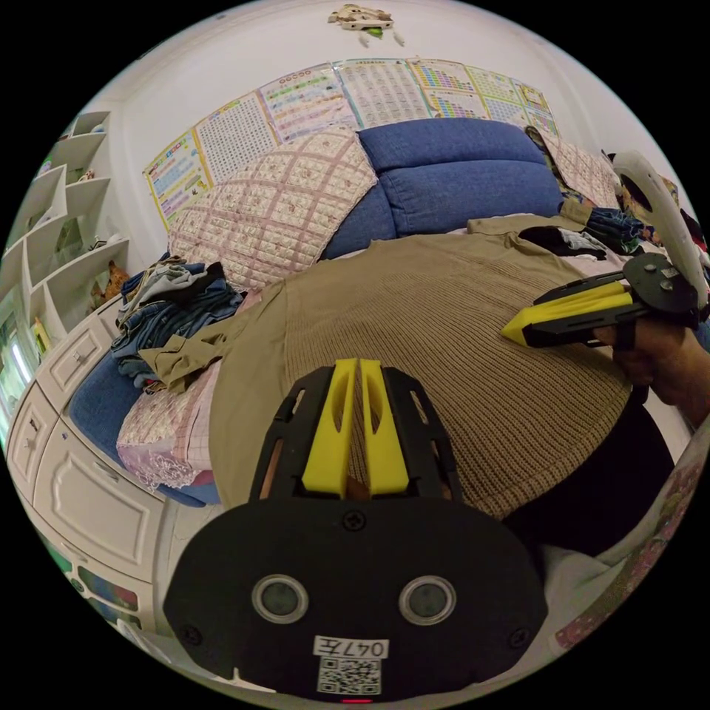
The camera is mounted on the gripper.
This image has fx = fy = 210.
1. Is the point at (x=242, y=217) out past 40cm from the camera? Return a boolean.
True
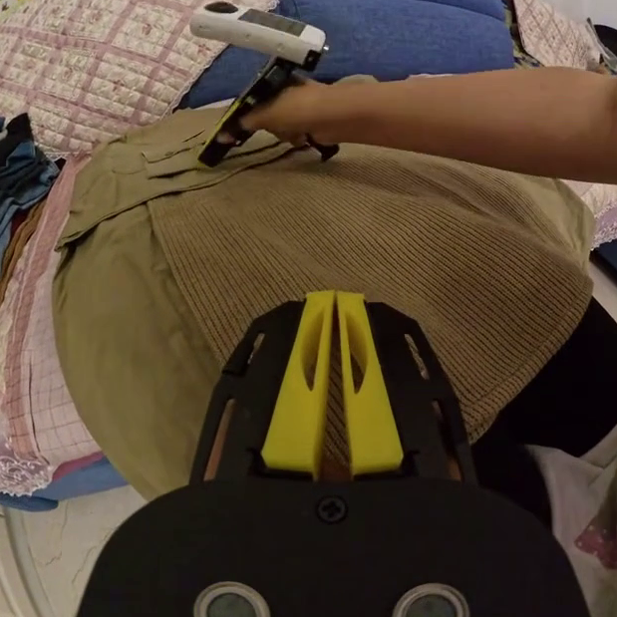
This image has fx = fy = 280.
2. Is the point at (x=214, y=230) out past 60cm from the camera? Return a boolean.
False
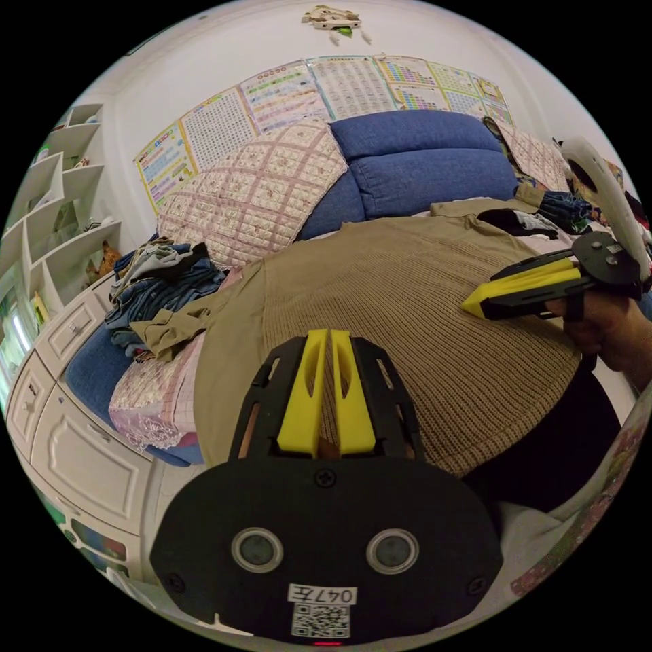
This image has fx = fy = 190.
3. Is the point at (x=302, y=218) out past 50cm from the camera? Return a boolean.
True
